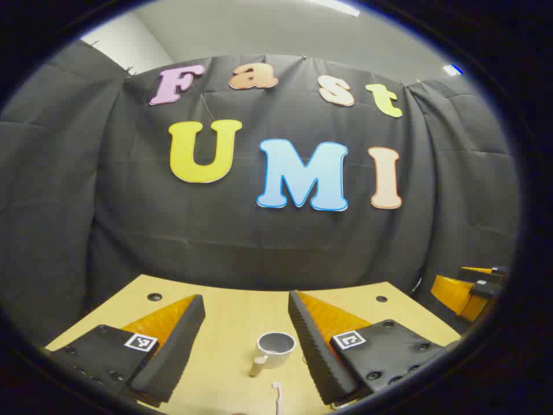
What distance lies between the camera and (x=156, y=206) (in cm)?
76.7

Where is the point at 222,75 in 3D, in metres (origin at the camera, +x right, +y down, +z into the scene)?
(-0.303, -1.027, 0.912)

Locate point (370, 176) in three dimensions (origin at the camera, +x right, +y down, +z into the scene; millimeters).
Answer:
(528, -193, 914)

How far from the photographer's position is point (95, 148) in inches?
25.06

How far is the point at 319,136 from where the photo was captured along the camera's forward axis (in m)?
0.886

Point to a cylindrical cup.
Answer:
[274,349]

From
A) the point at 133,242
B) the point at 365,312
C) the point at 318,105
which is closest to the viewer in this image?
the point at 365,312

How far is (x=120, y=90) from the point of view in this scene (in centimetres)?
72.3

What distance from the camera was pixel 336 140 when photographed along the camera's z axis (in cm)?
89.7

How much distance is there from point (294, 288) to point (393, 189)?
0.802 meters

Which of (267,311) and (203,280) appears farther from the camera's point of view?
(203,280)

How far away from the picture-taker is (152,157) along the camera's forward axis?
0.783 meters

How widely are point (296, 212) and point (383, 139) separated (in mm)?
758

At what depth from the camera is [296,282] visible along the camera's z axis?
824mm

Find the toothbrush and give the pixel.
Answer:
(277, 395)

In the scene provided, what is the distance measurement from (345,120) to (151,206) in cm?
119.7

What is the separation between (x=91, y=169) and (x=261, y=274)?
116.1 centimetres

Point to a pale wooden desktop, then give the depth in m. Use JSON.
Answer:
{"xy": [229, 323], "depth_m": 0.421}

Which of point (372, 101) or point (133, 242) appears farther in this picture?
point (372, 101)

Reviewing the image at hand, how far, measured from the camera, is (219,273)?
0.779 metres
